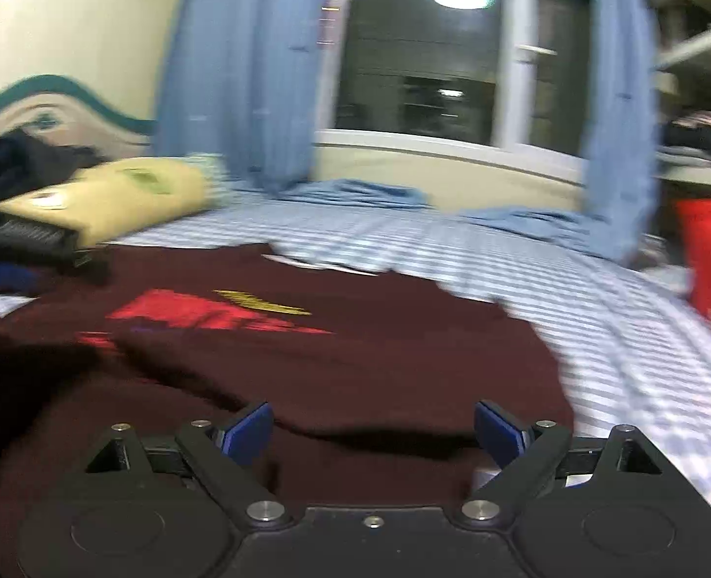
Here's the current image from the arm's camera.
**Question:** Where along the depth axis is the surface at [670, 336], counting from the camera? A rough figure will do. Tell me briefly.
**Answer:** About 42 centimetres.

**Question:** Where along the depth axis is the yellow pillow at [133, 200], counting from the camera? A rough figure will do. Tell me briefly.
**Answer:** About 76 centimetres.

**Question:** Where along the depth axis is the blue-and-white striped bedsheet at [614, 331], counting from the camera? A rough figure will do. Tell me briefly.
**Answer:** About 42 centimetres.

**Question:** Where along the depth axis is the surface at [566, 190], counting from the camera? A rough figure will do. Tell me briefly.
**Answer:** About 128 centimetres.

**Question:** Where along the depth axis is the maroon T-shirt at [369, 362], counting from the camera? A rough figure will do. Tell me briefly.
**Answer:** About 29 centimetres.

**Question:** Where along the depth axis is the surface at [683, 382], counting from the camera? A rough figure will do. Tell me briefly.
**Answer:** About 29 centimetres.

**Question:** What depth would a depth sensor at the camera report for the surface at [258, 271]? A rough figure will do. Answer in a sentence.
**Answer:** It's 51 centimetres away.

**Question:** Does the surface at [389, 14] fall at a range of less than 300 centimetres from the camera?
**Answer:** Yes.

